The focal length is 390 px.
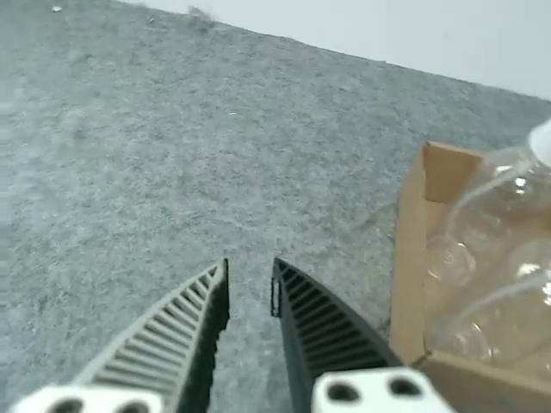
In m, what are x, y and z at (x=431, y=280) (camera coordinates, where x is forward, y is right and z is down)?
(0.272, 0.110, 0.050)

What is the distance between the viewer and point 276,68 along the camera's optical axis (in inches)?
15.61

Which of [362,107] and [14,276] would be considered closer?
[14,276]

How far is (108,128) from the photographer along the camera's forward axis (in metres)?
0.32

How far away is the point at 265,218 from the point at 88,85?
0.21 meters

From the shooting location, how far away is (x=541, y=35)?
1.321 feet

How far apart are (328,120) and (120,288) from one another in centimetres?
22.7

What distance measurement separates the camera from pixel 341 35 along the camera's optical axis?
0.46m

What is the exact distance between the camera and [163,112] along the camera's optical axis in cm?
33.4

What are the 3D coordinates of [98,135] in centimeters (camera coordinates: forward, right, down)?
(31.2, -14.0, -5.9)

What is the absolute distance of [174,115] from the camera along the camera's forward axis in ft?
1.09

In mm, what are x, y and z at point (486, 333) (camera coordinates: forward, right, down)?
(244, 134, 78)

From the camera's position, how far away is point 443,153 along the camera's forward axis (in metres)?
0.30

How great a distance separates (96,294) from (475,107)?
1.292ft

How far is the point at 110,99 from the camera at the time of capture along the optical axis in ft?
1.11

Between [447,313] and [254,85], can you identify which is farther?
[254,85]

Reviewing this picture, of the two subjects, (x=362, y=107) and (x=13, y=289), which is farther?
(x=362, y=107)

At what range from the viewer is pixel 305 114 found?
1.176ft

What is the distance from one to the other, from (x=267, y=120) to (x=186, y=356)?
282mm

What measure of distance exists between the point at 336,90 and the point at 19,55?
0.30 metres

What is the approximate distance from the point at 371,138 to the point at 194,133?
6.16 inches
